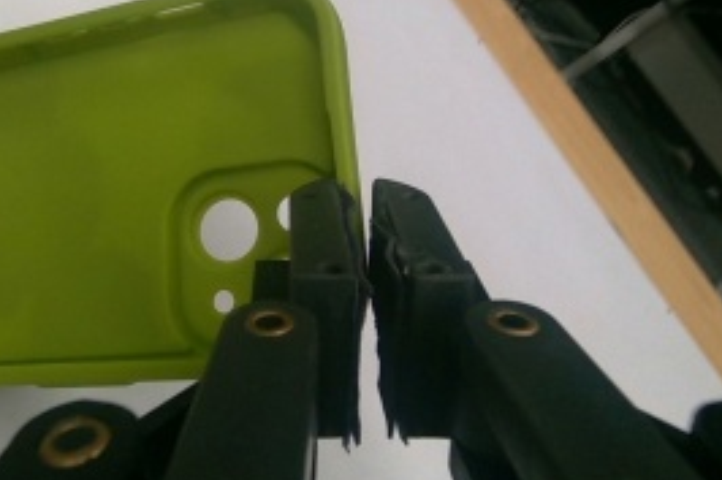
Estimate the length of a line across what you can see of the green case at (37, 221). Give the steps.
Physical span ≈ 6.7 cm
Endpoints: (18, 30), (53, 383)
Apparent span = √((53 − 18)² + (383 − 30)²) = 355 px
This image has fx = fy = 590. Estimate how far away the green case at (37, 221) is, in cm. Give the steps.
Depth = focal length × physical span ÷ apparent span = 590 × 6.7 ÷ 355 = 11.1 cm
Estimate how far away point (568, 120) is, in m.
0.418
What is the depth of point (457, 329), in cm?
7.1
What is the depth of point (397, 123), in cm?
30.0
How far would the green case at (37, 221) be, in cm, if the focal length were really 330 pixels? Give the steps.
Depth = focal length × physical span ÷ apparent span = 330 × 6.7 ÷ 355 = 6.2 cm
